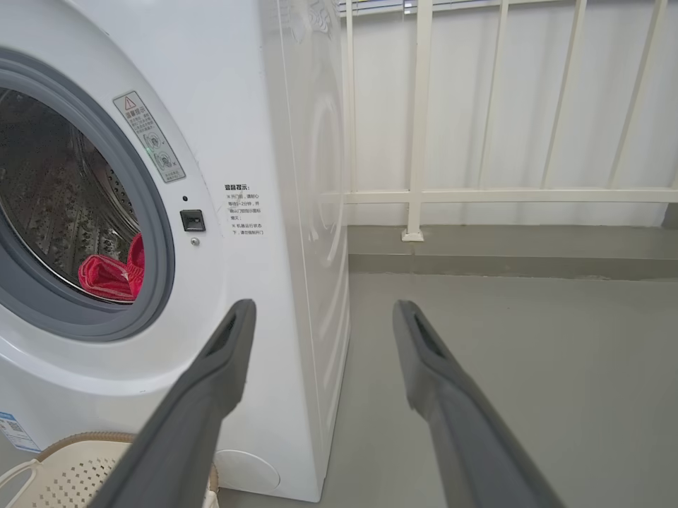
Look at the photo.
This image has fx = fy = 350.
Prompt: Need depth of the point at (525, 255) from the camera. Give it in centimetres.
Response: about 116.5 centimetres

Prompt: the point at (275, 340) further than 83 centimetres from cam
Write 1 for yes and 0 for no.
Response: 0

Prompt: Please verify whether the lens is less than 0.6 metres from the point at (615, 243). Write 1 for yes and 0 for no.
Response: 0

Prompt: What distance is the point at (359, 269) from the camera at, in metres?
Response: about 1.265 metres

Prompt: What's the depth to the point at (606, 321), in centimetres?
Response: about 94.7 centimetres

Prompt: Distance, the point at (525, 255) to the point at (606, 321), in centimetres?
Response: about 30.0 centimetres

